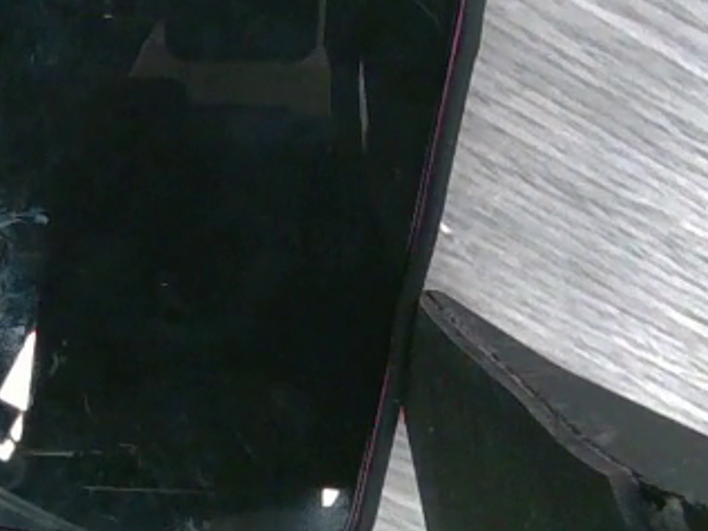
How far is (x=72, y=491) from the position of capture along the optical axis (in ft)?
0.45

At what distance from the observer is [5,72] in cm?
12.3

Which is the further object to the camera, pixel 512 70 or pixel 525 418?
pixel 512 70

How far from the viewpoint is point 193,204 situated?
131 mm

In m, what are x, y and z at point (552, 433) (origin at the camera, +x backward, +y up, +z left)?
(-0.088, -0.014, -0.016)

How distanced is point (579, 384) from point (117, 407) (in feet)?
0.21

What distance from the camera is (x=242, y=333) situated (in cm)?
13.6

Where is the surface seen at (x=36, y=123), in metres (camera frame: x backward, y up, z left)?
(-0.125, 0.019, 0.043)

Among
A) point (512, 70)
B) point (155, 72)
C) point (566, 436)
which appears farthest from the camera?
point (512, 70)

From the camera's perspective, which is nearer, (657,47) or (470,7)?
(470,7)

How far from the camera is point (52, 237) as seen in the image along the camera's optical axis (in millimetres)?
129

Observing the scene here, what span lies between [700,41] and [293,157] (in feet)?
0.22

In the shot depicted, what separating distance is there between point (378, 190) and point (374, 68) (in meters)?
0.02

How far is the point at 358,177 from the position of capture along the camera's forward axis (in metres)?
0.14

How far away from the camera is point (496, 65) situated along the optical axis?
0.497 ft

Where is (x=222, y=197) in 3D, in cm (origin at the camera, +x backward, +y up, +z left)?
(-13.2, 0.9, 1.8)

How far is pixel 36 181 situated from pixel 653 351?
10.3 cm

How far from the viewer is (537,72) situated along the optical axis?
15.3 cm

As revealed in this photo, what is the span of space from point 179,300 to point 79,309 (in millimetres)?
14

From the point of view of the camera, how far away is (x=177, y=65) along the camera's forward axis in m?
0.13

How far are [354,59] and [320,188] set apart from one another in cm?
1.8

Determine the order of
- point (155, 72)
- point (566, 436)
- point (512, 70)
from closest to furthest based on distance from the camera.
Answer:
point (566, 436)
point (155, 72)
point (512, 70)

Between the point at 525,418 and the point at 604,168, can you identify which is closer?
the point at 525,418
